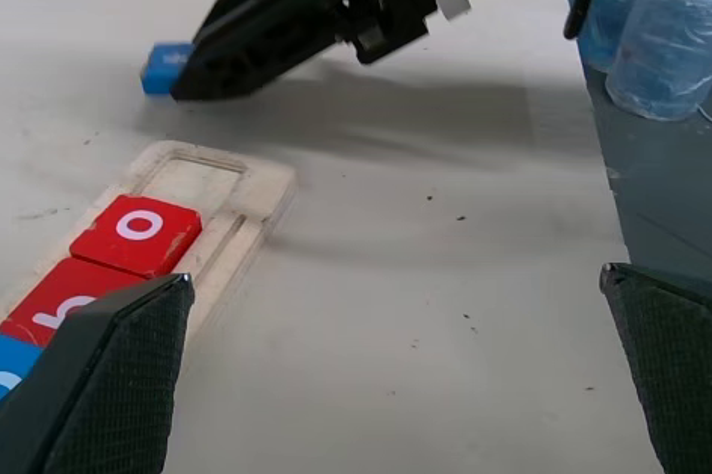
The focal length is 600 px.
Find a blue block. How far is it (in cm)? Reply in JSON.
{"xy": [165, 68], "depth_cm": 23.4}
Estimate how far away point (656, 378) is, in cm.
8.8
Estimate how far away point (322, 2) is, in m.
0.194
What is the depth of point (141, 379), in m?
0.081
